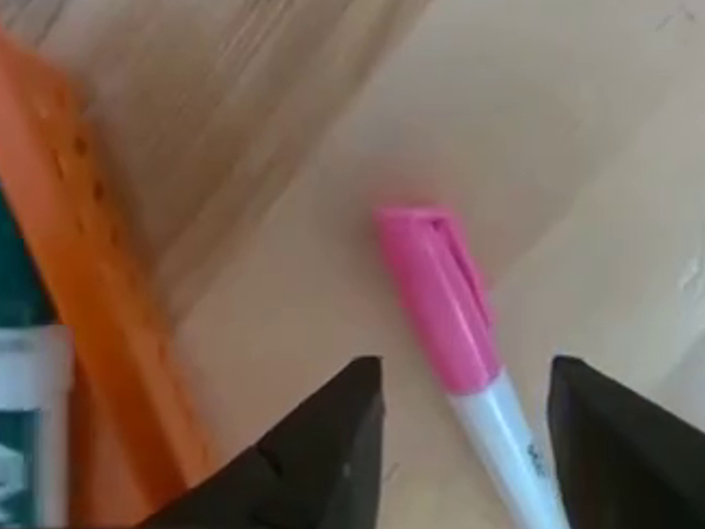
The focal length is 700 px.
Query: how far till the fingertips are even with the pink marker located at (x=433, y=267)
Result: Approximately 2.0cm.
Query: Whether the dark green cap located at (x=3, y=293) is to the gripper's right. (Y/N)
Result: N
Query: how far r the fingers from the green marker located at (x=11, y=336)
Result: Approximately 7.1cm.
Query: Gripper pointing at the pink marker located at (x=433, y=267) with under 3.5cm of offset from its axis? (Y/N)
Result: Y
